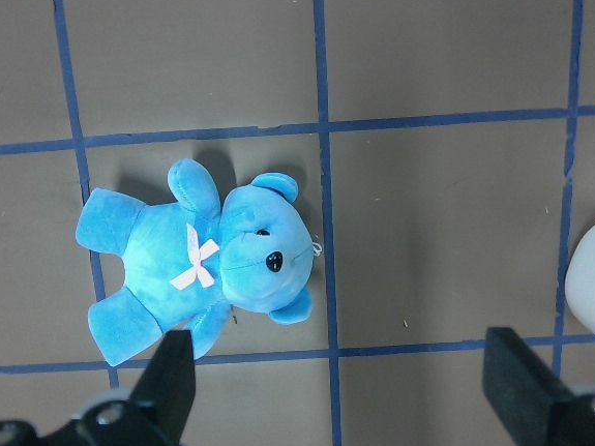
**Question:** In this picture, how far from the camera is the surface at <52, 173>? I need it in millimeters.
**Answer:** 465 millimeters

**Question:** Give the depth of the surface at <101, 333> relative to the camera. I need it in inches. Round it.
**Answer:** 16 inches

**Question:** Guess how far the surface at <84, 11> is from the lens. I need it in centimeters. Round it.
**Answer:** 44 centimeters

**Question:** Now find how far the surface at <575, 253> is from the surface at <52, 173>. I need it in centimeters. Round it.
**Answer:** 52 centimeters

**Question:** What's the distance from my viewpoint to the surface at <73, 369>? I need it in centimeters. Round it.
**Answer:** 49 centimeters

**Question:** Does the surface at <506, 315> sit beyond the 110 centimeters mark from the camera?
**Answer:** Nope

